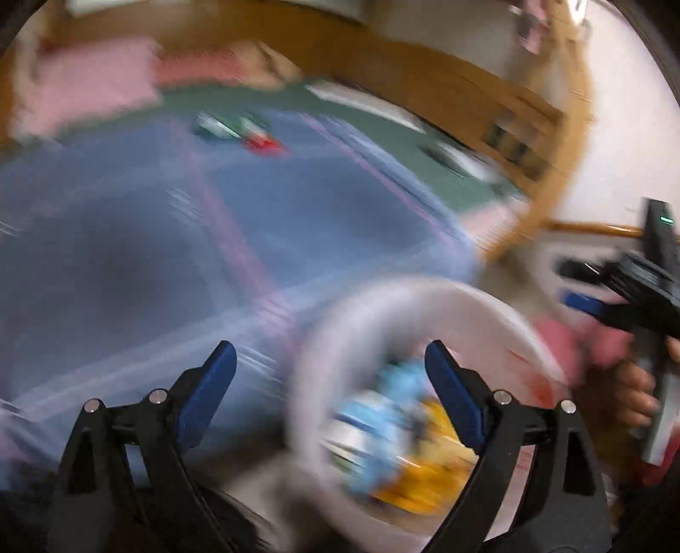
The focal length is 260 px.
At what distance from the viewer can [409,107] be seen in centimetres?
123.8

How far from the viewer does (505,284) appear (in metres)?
1.044

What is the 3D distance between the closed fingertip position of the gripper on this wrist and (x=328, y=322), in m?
0.082

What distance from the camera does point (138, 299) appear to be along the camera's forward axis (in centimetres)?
19.7

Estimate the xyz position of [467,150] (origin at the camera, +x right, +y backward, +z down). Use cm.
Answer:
(68.5, -105.7, -60.9)

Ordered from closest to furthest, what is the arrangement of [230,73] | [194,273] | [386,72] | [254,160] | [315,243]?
[194,273] → [315,243] → [254,160] → [230,73] → [386,72]

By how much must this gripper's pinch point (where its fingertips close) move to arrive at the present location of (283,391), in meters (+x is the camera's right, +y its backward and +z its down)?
(-0.042, -0.090, 0.073)

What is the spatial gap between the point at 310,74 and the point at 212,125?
1336 millimetres

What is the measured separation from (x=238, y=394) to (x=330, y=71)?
1.865 meters

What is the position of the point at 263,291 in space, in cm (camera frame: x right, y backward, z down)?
(-6.3, -24.7, 1.6)

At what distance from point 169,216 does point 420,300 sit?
1.036 ft

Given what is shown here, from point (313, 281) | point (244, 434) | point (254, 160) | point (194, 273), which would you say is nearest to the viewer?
point (244, 434)

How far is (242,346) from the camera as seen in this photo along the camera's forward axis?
211mm

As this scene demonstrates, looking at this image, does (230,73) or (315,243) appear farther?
(230,73)

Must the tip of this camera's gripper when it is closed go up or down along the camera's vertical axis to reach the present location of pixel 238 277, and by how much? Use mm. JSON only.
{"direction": "up", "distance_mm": 32}

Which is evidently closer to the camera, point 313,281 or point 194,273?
point 194,273

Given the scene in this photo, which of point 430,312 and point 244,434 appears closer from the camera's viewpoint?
point 244,434

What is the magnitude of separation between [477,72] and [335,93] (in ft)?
2.422

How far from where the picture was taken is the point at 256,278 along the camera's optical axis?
0.833ft

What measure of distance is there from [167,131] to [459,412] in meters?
0.647

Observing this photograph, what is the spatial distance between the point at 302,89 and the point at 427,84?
692mm

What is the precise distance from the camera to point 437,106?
43.35 inches

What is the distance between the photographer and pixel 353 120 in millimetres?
772

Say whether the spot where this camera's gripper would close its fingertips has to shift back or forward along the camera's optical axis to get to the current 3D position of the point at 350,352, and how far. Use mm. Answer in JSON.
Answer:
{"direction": "forward", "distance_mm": 107}

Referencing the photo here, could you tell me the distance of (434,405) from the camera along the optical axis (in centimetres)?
23.8

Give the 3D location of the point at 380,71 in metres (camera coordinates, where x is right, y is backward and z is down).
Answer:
(0.326, -1.279, -1.297)

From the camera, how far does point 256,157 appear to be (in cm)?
42.1
